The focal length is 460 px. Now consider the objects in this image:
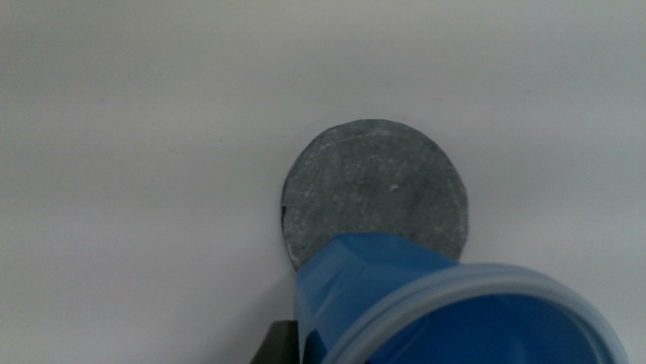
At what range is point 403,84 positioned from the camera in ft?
0.68

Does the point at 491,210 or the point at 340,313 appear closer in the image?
the point at 340,313

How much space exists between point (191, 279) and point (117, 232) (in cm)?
3.6

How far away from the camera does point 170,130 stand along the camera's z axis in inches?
7.45

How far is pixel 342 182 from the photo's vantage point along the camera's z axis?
19.8 cm

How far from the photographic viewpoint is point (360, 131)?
20.1 cm

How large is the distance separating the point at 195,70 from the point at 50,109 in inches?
2.32

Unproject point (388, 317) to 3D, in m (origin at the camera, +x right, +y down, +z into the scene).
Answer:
(0.022, 0.049, 0.168)

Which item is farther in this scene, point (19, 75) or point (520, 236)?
point (520, 236)

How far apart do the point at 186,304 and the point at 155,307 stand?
1.3 cm

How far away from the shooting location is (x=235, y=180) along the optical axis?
193 millimetres

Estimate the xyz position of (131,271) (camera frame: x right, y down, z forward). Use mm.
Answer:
(-82, 36, 192)

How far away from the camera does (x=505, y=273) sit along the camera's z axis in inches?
8.13

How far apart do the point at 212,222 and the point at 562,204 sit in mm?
164

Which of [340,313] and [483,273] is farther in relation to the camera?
[483,273]

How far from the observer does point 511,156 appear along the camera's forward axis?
8.46 inches

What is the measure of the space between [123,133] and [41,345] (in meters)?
0.10

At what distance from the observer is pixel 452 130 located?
21.0cm

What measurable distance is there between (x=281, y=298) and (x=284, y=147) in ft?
0.22

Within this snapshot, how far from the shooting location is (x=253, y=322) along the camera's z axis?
7.81 inches

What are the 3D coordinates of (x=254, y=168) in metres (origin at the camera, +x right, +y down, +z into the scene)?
(-0.031, -0.007, 0.195)
